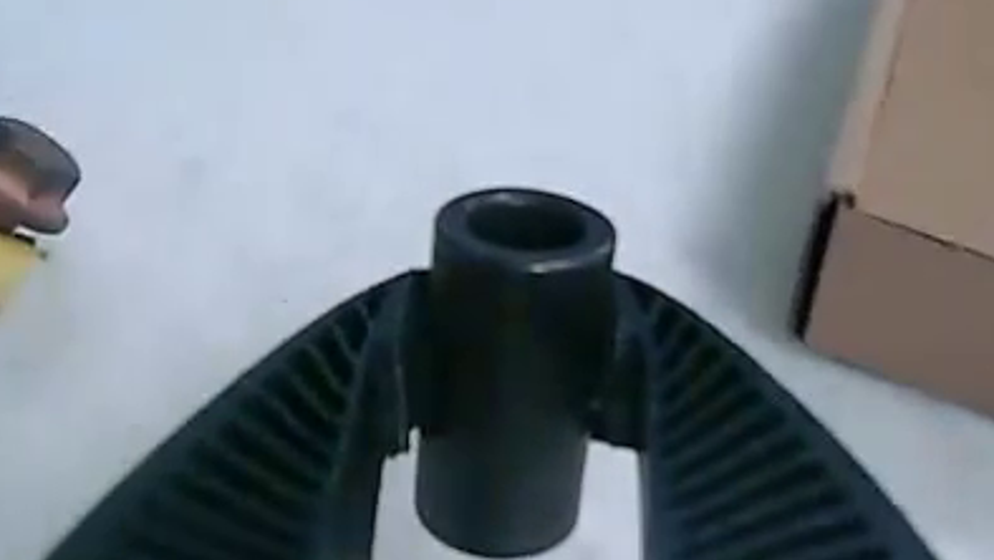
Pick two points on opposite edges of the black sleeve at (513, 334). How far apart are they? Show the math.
Physical size ≈ 4.2 cm
Opposite edges: (484, 555), (533, 190)
Size in pixels = sqrt((533 - 484)^2 + (555 - 190)^2) = 368 px
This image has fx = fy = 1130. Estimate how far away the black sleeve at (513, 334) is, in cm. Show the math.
Distance = focal length * physical size / size in pixels = 1130 * 4.2 / 368 = 12.9 cm
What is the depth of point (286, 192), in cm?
25.3
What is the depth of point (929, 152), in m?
0.26
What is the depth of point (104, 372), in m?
0.22
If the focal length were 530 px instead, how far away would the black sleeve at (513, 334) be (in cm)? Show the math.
Distance = focal length * physical size / size in pixels = 530 * 4.2 / 368 = 6.0 cm
